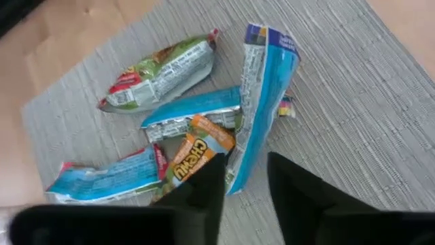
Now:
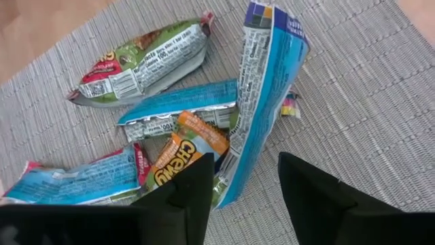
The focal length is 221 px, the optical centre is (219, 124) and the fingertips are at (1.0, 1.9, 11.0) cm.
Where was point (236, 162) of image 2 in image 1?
[241, 156]
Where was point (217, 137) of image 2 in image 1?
[225, 135]
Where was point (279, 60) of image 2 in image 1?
[274, 71]
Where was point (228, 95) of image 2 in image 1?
[233, 100]
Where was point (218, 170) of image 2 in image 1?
[227, 164]
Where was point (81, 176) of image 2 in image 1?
[110, 173]
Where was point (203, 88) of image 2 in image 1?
[212, 94]
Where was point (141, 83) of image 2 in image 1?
[158, 91]
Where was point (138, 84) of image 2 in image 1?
[156, 92]
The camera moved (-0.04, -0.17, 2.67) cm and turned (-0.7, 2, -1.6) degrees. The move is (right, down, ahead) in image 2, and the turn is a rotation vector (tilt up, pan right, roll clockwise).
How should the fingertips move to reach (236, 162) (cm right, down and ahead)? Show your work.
Same point in image 1: (241, 156)
Lens distortion: small
Without the rotation = (241, 156) rotated by (0.7, -2, 1.6) degrees = (232, 154)
Parallax in y = 154 - 162 = -8 px, too small to triangulate
Estimated depth ≈ 13.5 cm
Right of the camera = (x - centre x) · depth / focal length = (236 - 219) · 13.5 / 221 = 1.0 cm
Down from the camera = (y - centre y) · depth / focal length = (162 - 124) · 13.5 / 221 = 2.3 cm
Offset = (right, down, depth) - fingertips = (1.0, 2.3, 13.5) - (1.0, 1.9, 11.0) = (0.0, 0.4, 2.5) cm
Between the fingers? no
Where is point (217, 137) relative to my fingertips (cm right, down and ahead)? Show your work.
Same point in image 1: (225, 135)
Lens distortion: small
Without the rotation = (225, 135) rotated by (0.7, -2, 1.6) degrees = (217, 132)
Parallax in y = 132 - 137 = -5 px, too small to triangulate
Estimated depth ≈ 15.3 cm
Right of the camera = (x - centre x) · depth / focal length = (217 - 219) · 15.3 / 221 = -0.1 cm
Down from the camera = (y - centre y) · depth / focal length = (137 - 124) · 15.3 / 221 = 0.9 cm
Offset = (right, down, depth) - fingertips = (-0.1, 0.9, 15.3) - (1.0, 1.9, 11.0) = (-1.1, -1.0, 4.3) cm
Between the fingers? no
